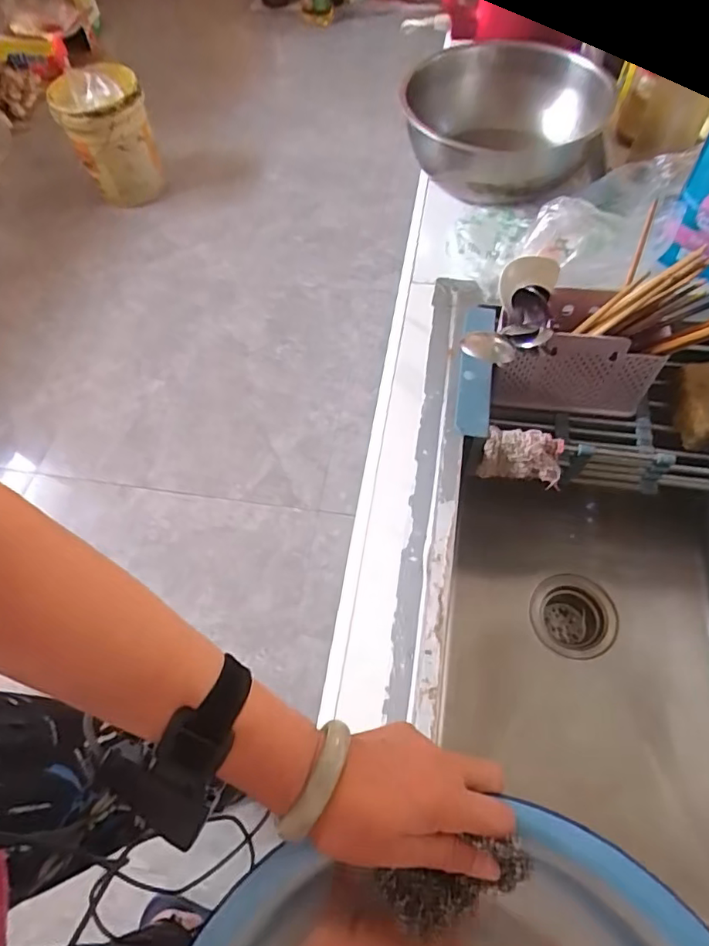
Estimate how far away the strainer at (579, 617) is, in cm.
74.6
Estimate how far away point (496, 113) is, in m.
0.713
